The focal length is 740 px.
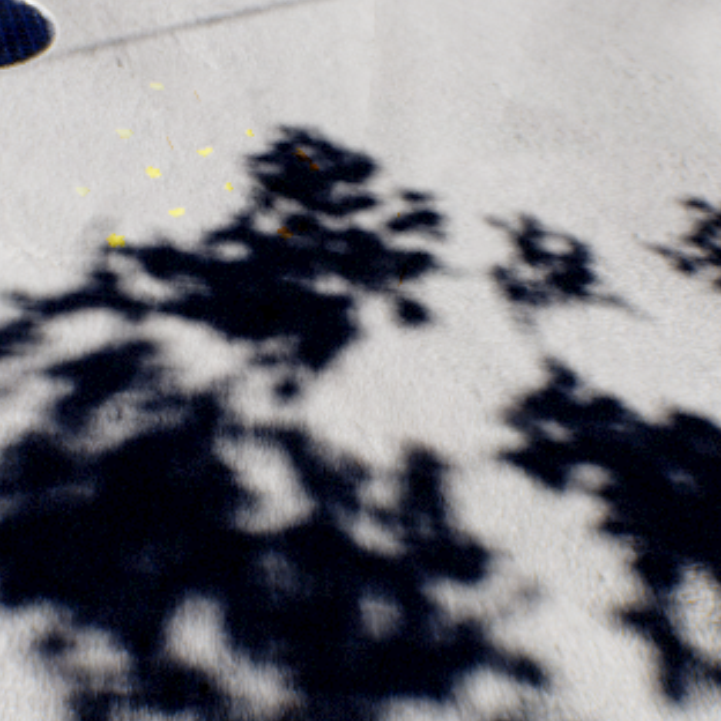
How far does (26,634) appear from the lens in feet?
7.98

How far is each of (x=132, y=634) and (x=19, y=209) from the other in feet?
7.11

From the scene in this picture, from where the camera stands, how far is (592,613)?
316 centimetres

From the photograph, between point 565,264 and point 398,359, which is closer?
point 398,359

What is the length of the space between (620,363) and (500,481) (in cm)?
114

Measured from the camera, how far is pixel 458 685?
281 centimetres

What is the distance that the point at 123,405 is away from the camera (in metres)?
3.04

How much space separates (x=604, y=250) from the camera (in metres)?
4.70

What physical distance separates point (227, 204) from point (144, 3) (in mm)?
2314

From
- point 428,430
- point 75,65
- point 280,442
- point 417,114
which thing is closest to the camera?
point 280,442

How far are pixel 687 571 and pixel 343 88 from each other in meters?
3.53

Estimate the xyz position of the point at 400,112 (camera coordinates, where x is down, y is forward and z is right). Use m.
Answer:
(-1.75, 5.08, 0.27)

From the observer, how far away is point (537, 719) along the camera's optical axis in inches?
112

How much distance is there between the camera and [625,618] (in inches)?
126

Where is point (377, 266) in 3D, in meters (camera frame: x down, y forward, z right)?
(-0.52, 4.03, 0.08)

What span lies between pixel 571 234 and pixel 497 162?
0.72 metres

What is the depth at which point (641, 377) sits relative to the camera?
160 inches

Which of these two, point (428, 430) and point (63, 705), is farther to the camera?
point (428, 430)

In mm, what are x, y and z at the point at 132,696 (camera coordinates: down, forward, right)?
(1056, 2439, -738)

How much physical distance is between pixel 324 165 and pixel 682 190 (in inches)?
103

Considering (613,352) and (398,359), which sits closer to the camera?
(398,359)

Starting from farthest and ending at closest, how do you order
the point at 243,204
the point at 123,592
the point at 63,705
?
the point at 243,204 → the point at 123,592 → the point at 63,705

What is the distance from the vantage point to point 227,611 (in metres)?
2.70
